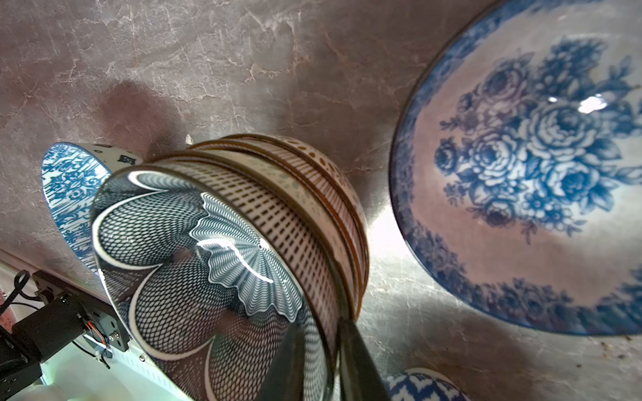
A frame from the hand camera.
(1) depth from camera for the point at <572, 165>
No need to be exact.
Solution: 12cm
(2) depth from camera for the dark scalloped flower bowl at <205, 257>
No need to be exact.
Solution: 16cm
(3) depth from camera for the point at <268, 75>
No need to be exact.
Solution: 17cm
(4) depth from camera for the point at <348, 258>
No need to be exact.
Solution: 10cm
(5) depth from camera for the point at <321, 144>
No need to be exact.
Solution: 17cm
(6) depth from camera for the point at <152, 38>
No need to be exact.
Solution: 19cm
